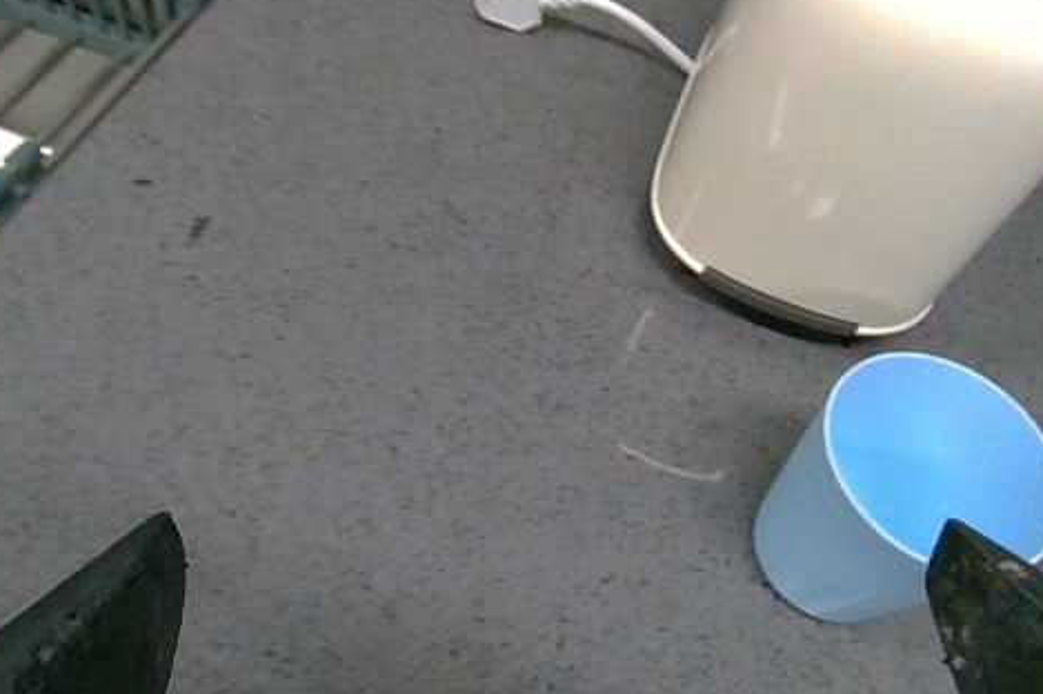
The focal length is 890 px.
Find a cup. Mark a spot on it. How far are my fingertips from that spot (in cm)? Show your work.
Where the fingertips would meet: pixel (556, 550), depth ≈ 10.2 cm
Cup: pixel (919, 443), depth ≈ 31.4 cm
Forward = object depth - fingertip depth = 31.4 - 10.2 = 21.2 cm
Right of the fingertips ≈ 15.1 cm
Down from the fingertips ≈ 0.1 cm
Total distance = sqrt(forward^2 + right^2 + down^2) = sqrt(21.2^2 + 15.1^2 + 0.1^2) = 26.0 cm
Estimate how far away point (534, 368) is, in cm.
37.2
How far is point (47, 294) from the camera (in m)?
0.362
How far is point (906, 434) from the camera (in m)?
0.314
